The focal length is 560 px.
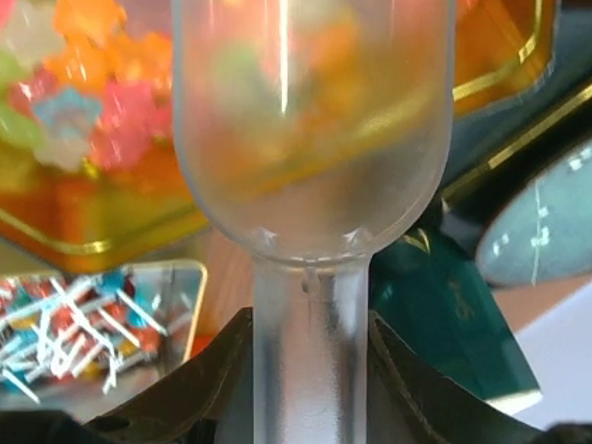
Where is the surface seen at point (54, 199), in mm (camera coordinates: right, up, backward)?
(-86, 8, -200)

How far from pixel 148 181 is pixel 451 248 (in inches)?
7.50

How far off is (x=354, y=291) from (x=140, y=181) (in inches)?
4.52

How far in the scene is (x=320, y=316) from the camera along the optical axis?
0.118m

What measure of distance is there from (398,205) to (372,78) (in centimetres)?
2.5

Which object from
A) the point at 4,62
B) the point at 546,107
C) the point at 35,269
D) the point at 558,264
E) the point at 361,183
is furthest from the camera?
the point at 558,264

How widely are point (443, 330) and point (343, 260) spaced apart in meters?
0.195

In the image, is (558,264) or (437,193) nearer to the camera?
(437,193)

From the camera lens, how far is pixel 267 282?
119mm

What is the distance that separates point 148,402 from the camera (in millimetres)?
82

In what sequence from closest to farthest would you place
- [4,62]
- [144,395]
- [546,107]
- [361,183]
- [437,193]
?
[144,395] < [361,183] < [4,62] < [546,107] < [437,193]

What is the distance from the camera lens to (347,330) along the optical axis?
0.120 meters

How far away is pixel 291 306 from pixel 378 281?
0.206 metres

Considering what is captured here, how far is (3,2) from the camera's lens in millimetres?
149

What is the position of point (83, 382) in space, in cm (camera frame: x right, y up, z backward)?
(-13.5, -10.2, -35.1)

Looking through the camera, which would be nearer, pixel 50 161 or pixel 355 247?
pixel 355 247

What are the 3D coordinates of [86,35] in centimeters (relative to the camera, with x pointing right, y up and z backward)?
(-6.0, 5.3, -16.4)

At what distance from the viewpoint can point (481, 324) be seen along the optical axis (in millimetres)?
293

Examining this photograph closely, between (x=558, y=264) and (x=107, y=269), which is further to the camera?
(x=558, y=264)

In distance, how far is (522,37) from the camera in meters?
0.164

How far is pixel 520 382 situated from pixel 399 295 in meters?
0.078

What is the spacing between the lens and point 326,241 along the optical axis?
0.113 m

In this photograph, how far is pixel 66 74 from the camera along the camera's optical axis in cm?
17.2
